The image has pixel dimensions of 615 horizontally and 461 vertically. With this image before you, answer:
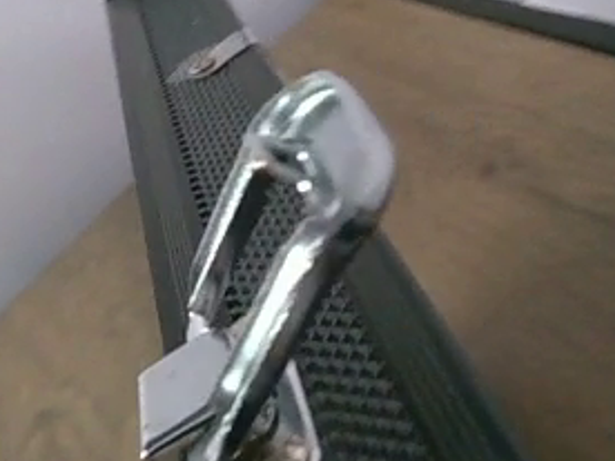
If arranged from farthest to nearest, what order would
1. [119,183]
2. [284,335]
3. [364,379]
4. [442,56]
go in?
[119,183] → [442,56] → [364,379] → [284,335]

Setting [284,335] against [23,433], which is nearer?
[284,335]

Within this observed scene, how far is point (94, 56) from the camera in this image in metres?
0.819

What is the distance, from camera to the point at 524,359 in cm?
38.7

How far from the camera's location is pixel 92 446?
561 millimetres

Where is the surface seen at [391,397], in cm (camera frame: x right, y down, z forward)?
(1.1, 2.1, 11.2)

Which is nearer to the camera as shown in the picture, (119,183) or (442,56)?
(442,56)

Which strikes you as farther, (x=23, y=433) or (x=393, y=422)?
(x=23, y=433)

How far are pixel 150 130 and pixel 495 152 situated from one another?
1.068 feet

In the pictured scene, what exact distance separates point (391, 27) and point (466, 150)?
206mm

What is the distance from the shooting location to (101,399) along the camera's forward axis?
0.592 meters

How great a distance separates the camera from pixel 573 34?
0.534 m

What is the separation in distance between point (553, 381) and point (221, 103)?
23.0cm

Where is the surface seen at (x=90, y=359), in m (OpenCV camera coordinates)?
(-0.159, 0.094, 0.639)

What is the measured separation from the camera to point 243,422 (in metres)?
0.105

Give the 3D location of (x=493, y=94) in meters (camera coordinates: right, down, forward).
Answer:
(0.114, -0.084, 0.532)

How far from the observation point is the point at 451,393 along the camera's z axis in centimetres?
10.8

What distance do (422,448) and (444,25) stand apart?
560 millimetres

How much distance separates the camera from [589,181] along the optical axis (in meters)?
0.432

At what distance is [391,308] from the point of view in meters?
0.123

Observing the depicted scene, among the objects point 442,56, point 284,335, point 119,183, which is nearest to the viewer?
point 284,335

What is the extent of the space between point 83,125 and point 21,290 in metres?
0.179

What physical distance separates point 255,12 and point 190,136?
702mm
